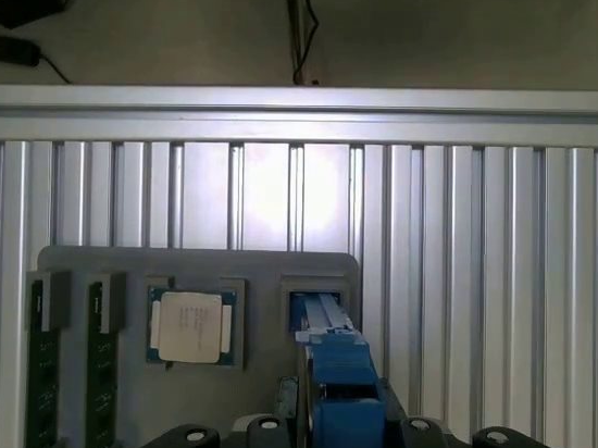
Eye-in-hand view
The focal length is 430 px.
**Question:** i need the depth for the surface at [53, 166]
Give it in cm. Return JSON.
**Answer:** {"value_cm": 28.2}

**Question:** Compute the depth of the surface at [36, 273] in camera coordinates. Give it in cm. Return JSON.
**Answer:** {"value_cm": 25.4}

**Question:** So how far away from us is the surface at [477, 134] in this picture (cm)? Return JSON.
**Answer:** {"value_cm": 28.0}

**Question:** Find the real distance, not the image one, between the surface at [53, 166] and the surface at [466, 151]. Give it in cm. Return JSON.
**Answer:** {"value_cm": 27.4}

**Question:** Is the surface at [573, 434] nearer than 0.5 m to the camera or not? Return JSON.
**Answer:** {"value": true}

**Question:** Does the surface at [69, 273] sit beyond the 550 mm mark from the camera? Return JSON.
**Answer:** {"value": false}

